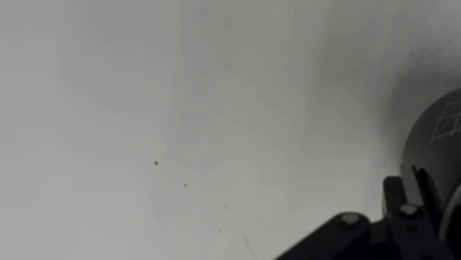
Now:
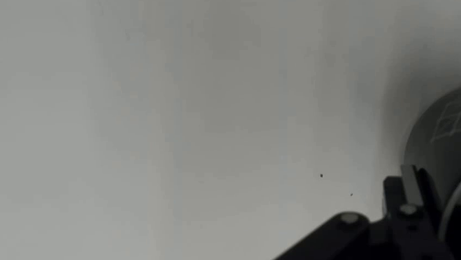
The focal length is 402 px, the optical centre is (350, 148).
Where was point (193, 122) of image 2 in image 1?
[27, 94]
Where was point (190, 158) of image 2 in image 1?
[23, 131]
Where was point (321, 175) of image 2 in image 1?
[158, 162]
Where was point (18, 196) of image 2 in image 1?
out of view
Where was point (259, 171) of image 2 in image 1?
[95, 152]
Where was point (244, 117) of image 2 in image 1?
[80, 94]
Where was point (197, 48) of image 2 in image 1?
[32, 17]
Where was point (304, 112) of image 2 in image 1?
[142, 97]
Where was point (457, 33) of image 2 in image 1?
[295, 37]
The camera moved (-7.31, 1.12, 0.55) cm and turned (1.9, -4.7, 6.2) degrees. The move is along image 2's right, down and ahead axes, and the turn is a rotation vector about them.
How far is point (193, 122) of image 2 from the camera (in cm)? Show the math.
In image 1: (27, 94)
Lens distortion: small
Corrected for the turn = (27, 94) rotated by (-1.9, 4.7, -6.2) degrees = (76, 142)
Disparity in x = 76 - 193 = -117 px
Pixels from centre = 76 - 350 = -274 px
Depth = (focal length * move right - pixels from centre * move ahead) / disparity = (402 * (-7.31) - (-274) * 0.55) / (-117) = (-2938.62 - (-150.7)) / (-117) = -2787.92 / (-117) = 23.8 cm
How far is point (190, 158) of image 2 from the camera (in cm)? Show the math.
In image 1: (23, 131)
Lens distortion: small
Corrected for the turn = (23, 131) rotated by (-1.9, 4.7, -6.2) degrees = (75, 177)
Disparity in x = 75 - 190 = -115 px
Pixels from centre = 75 - 350 = -275 px
Depth = (focal length * move right - pixels from centre * move ahead) / disparity = (402 * (-7.31) - (-275) * 0.55) / (-115) = (-2938.62 - (-151.25)) / (-115) = -2787.37 / (-115) = 24.2 cm
